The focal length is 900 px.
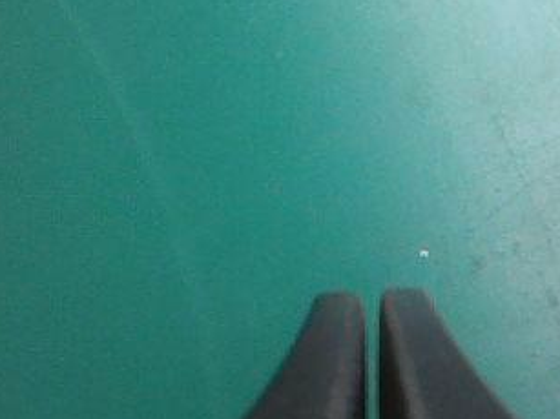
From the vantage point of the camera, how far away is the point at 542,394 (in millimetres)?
356

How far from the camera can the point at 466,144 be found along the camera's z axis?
0.394 meters

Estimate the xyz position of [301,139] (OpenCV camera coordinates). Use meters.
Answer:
(0.010, -0.033, 0.420)

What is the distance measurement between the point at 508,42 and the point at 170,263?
185mm

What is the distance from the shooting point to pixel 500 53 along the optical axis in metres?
0.400

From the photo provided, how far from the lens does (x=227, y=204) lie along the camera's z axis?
0.423 meters

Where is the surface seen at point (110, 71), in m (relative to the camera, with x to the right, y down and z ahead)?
(-0.086, -0.070, 0.464)

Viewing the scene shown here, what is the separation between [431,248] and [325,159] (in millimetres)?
65

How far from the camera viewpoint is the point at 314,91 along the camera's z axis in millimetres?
425

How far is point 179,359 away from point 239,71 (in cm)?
13.8

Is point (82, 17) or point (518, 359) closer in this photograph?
point (518, 359)

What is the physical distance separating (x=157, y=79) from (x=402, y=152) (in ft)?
0.436

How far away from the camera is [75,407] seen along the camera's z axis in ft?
1.375

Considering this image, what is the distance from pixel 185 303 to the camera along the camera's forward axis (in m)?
0.416

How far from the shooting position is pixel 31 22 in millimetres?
488

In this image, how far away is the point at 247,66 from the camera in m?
0.440

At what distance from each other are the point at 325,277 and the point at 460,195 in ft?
0.226

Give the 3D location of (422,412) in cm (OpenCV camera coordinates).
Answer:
(1.4, 1.9, 8.7)
